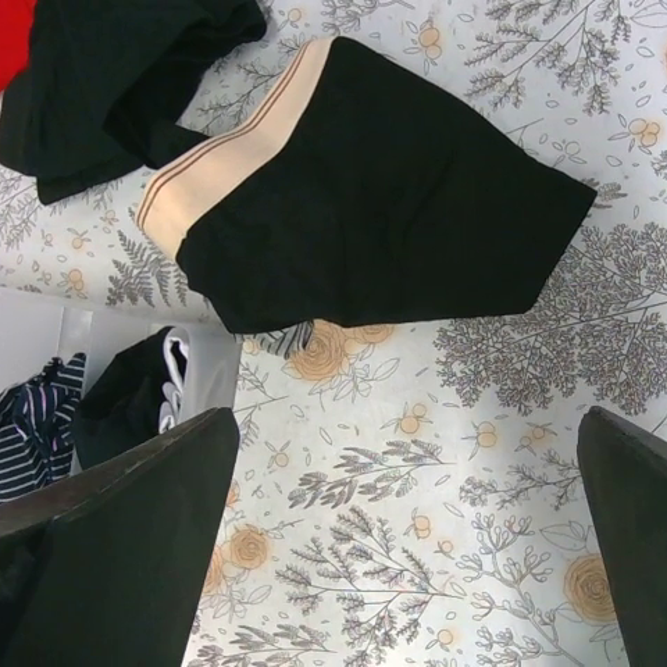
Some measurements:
What sign is the black cloth at column 121, row 52's horizontal offset from centre if leftward counts as positive, positive or negative?
Answer: Positive.
Gust hitting the dark striped cloth at column 18, row 437 on its outward-facing side: would it move left or right in the photo?
Answer: Right.
Someone sees this photo directly on a screen. Which half, left or right, should they look at to find the part of the black cloth at column 121, row 52?
Answer: Left.
